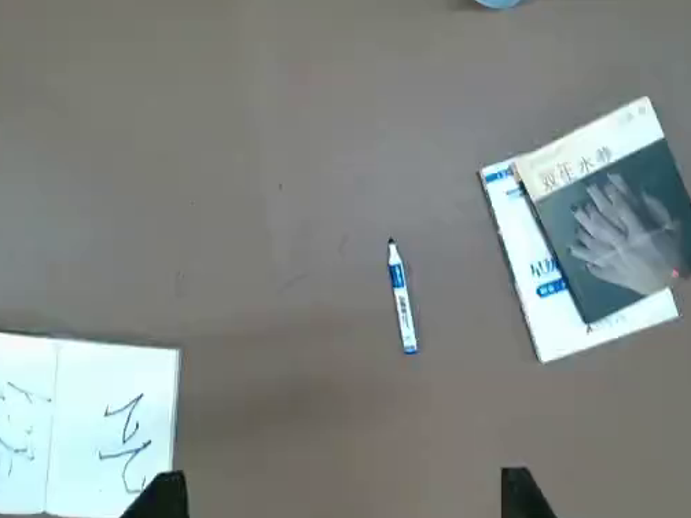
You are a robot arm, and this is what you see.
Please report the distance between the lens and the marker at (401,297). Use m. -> 0.619 meters
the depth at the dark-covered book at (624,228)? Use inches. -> 23.0 inches
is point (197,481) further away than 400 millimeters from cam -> Yes
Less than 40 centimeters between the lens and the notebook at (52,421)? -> No
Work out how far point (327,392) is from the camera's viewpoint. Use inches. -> 24.9 inches
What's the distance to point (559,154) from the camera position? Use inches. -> 23.1 inches
